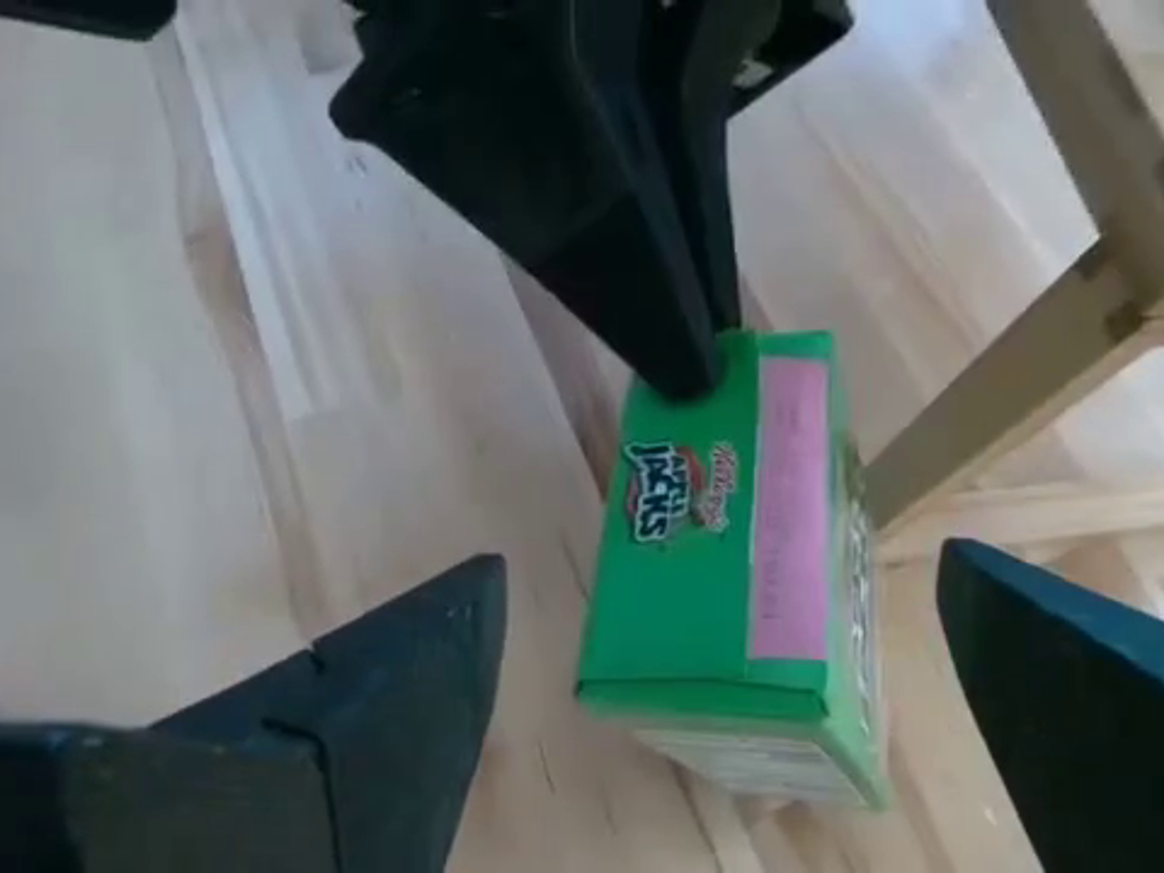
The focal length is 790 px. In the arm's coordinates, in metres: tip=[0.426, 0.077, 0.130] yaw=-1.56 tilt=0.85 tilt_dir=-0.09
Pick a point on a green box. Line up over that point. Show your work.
Green box: pixel (735, 546)
Where the gripper would land: (707, 600)
Error right in the picture ≈ 0.004 m
Error up in the picture ≈ 0.009 m
Picture right, in the arm's axes = (cos(yaw), sin(yaw)) = (cos(-1.56), sin(-1.56)) = (0.011, -1.000)
Picture up, in the arm's axes = (-sin(yaw), cos(yaw)) = (1.000, 0.011)
Move = error right * picture right + error up * picture up = 0.004 * (0.011, -1.000) + 0.009 * (1.000, 0.011) = (0.009, -0.004) m
New position = tip + move = (0.426, 0.077) + (0.009, -0.004) = (0.435, 0.073) m
Distance to move = sqrt(0.009^2 + (-0.004)^2) = 0.010 m
Already lined up (within 0.02 m)? 0.010 < 0.02, so yes
